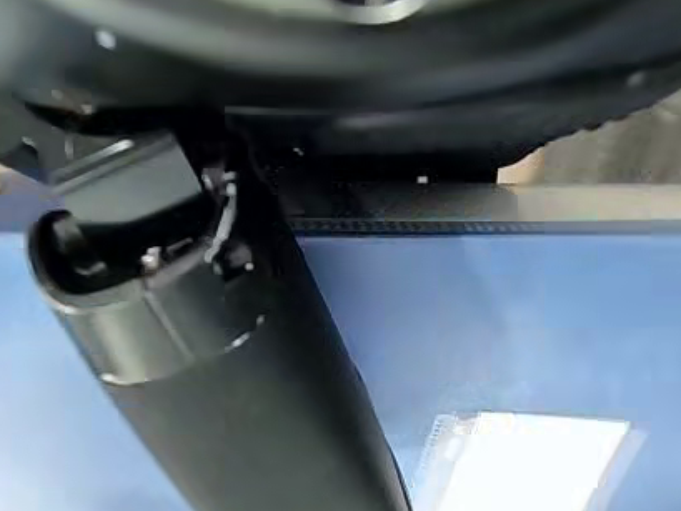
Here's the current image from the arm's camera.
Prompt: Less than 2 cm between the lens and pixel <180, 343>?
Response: No

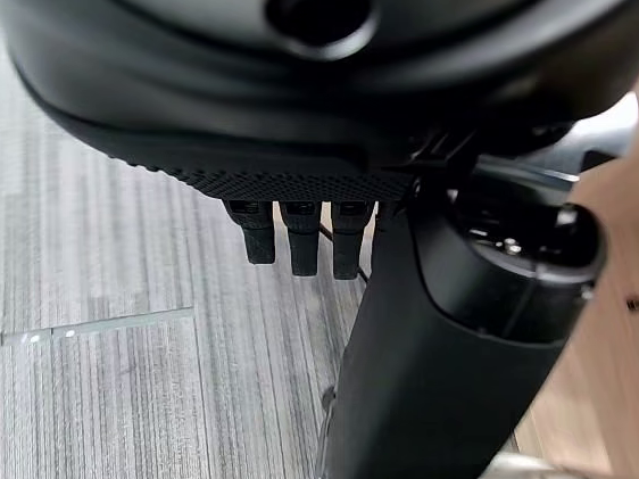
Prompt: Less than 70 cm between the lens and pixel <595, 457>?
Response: Yes

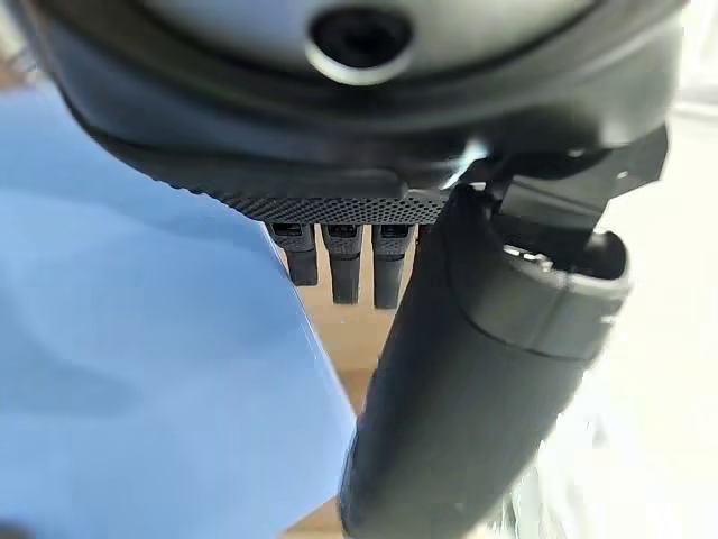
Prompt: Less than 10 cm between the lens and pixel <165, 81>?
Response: Yes

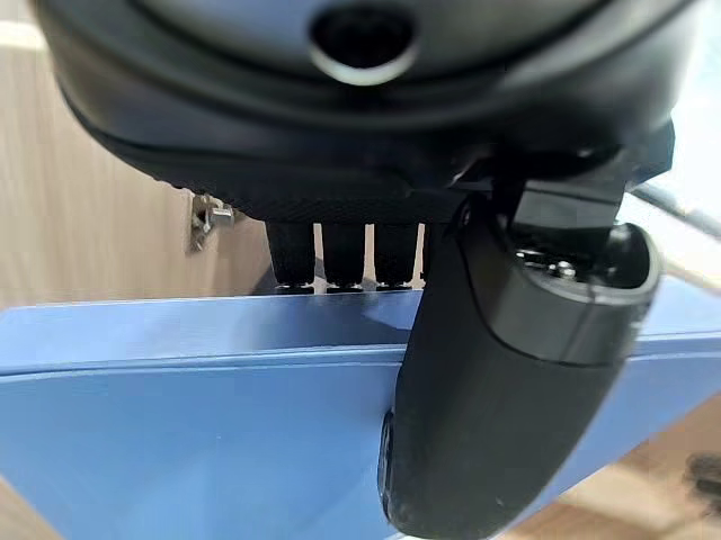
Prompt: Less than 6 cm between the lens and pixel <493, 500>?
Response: No

